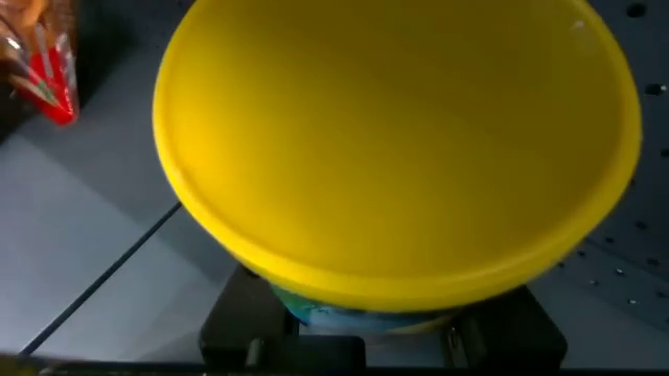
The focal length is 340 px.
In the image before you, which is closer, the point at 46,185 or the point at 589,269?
the point at 589,269

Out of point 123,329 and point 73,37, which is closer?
point 123,329

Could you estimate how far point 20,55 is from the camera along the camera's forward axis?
11.64 inches

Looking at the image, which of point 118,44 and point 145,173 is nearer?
point 145,173

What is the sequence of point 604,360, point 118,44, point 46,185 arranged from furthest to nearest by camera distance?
point 118,44, point 46,185, point 604,360

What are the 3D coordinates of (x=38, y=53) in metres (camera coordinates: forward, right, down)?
(0.305, -0.264, -0.121)

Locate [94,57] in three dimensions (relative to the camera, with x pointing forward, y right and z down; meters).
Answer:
(0.391, -0.274, -0.150)

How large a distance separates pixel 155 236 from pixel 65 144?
0.488ft

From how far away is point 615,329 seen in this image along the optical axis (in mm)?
243

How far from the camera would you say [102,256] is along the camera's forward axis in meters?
0.272

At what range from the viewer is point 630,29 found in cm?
13.4

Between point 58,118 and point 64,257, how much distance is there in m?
0.154

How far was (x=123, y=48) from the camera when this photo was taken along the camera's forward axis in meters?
0.401

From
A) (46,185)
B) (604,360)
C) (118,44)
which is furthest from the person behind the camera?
(118,44)

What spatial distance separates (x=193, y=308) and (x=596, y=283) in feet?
0.976

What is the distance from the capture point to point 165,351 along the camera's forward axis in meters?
0.234

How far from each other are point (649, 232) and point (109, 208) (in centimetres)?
39.1

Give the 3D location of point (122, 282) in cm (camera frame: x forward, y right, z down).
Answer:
(26.1, -16.1, 7.3)

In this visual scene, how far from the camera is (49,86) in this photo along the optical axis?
31.9 centimetres

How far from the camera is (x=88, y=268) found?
0.266 meters

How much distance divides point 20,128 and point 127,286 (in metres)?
0.220

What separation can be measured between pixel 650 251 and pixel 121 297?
0.357 m

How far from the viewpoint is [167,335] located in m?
0.240
